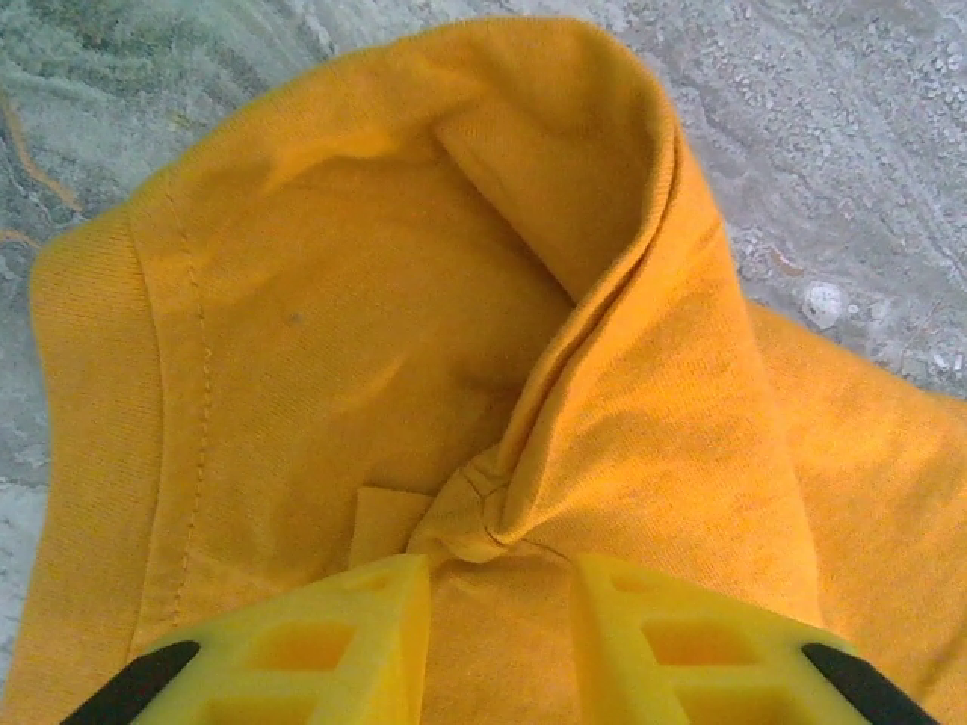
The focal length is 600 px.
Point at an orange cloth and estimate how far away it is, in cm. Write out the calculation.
Pixel: (428, 310)
Edge pixels: (46, 372), (884, 372)
Size in pixels = 884 - 46 = 838 px
True size: about 15.9 cm
Distance from the camera = focal length * true size / size in pixels = 600 * 15.9 / 838 = 11.4 cm
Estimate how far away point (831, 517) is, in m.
0.127
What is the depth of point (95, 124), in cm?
9.0
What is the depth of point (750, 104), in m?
0.121
